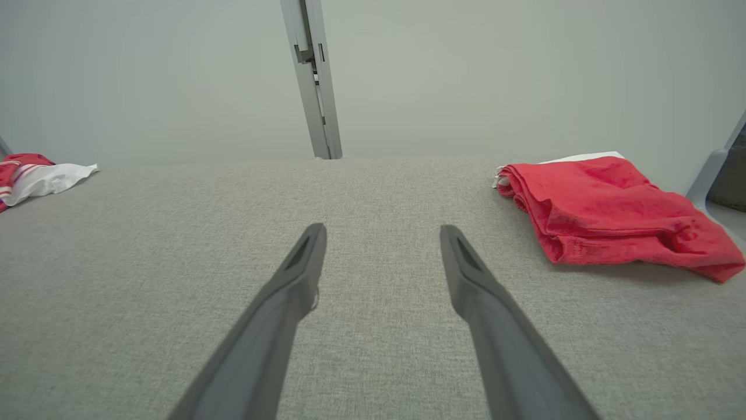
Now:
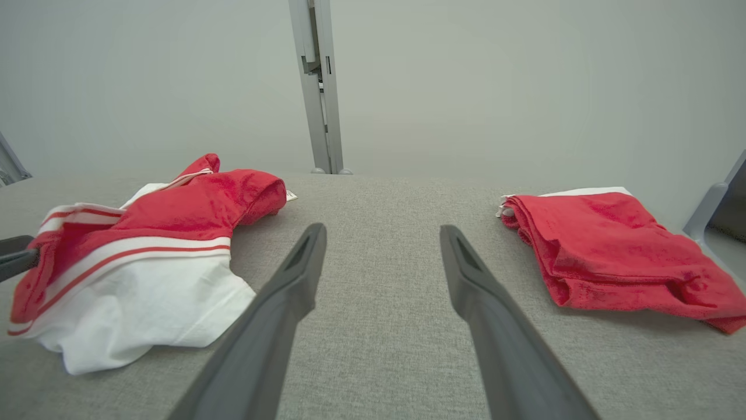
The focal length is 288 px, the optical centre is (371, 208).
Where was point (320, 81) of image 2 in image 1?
[315, 73]
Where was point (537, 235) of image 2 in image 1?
[531, 198]
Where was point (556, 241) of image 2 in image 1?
[548, 201]
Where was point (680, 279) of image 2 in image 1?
[670, 230]
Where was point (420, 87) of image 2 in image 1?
[414, 69]
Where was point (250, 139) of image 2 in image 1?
[248, 132]
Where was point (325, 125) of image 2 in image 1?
[322, 116]
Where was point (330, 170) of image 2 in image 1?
[329, 157]
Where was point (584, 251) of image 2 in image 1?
[576, 209]
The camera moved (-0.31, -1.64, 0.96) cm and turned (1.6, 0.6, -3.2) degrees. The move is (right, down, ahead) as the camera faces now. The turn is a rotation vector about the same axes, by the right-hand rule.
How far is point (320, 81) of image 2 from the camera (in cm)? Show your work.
Match in image 1: (315, 73)
Lens distortion: small
Without the rotation = (315, 73) rotated by (-1.6, -0.6, 3.2) degrees = (320, 79)
Disparity in y = 79 - 81 = -2 px, too small to triangulate
Depth by eye ≈ 65.2 cm
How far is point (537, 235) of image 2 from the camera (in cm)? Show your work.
Match in image 1: (531, 198)
Lens distortion: small
Without the rotation = (531, 198) rotated by (-1.6, -0.6, 3.2) degrees = (527, 215)
Disparity in y = 215 - 235 = -20 px
Pixels from centre = 215 - 208 = 7 px
Depth = (focal length · move down - pixels from centre · move ahead) / disparity = (288 · (-1.64) - 7 · 0.96) / (-20) = (-472.32 - 6.72) / (-20) = -479.04 / (-20) = 24.0 cm
